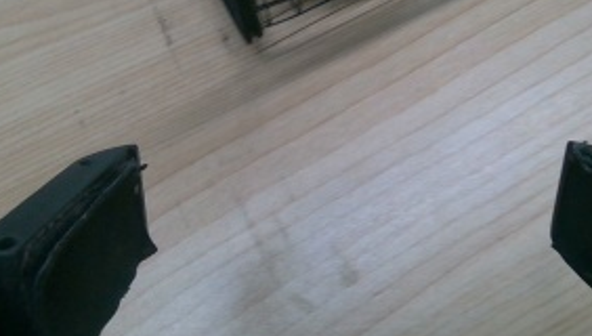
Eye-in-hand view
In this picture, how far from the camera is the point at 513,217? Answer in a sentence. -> The range from the camera to the point at 513,217 is 14.3 cm.
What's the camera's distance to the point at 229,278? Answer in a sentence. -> The point at 229,278 sits 14.9 cm from the camera.
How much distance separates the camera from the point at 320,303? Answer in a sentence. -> The camera is separated from the point at 320,303 by 14.2 cm.
